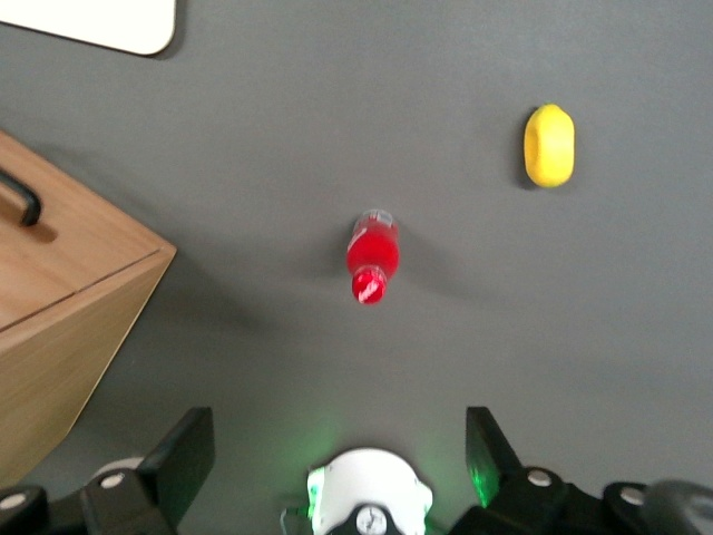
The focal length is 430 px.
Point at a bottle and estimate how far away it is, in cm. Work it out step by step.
Pixel: (372, 250)
Opposite edges: (347, 256), (398, 256)
Size in pixels = 398 - 347 = 51 px
Physical size: about 5.0 cm
Depth = focal length * physical size / size in pixels = 430 * 5.0 / 51 = 42.2 cm
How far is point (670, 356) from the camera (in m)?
0.56
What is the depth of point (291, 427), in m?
0.62
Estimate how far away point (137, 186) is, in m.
0.52
